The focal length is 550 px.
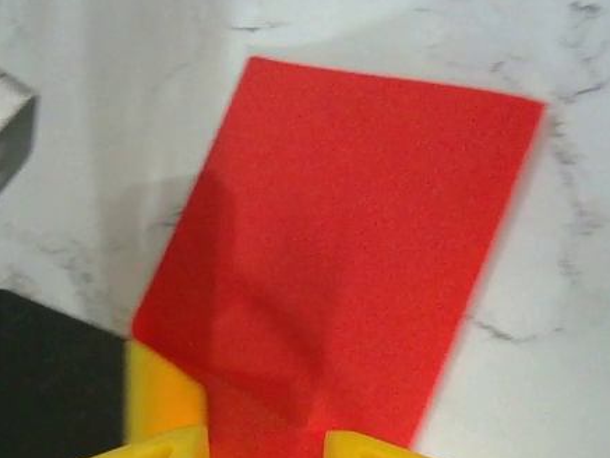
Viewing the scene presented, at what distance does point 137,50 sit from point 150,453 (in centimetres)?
17.9

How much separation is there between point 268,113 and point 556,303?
0.10m

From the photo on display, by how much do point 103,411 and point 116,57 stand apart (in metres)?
0.15

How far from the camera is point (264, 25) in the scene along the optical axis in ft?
0.63

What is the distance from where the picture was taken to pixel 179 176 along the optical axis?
19.2 centimetres

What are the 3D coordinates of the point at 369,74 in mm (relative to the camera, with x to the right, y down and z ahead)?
(19, -47, 170)

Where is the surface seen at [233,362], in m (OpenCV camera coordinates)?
(-0.022, 0.041, 0.165)

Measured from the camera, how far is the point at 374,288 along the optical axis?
0.500ft

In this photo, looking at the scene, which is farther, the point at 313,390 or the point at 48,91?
the point at 48,91

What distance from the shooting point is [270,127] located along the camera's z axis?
18.0cm

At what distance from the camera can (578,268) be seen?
134 millimetres

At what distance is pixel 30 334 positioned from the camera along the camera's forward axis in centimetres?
12.2

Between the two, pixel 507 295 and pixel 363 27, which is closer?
pixel 507 295

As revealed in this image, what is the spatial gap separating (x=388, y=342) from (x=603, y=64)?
0.290 ft

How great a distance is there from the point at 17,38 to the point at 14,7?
20 millimetres

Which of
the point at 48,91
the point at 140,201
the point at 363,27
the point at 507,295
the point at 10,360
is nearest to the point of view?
the point at 10,360

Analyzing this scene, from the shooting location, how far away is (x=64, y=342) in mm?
126

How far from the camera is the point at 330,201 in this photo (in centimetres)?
16.5

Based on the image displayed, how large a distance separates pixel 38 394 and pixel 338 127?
110 mm

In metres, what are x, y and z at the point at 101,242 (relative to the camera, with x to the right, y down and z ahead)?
(-0.076, 0.005, 0.200)

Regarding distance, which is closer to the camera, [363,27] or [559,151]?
[559,151]

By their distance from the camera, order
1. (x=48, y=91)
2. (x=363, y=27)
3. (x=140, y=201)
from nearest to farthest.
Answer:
(x=363, y=27) → (x=140, y=201) → (x=48, y=91)

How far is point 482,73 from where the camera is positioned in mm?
156
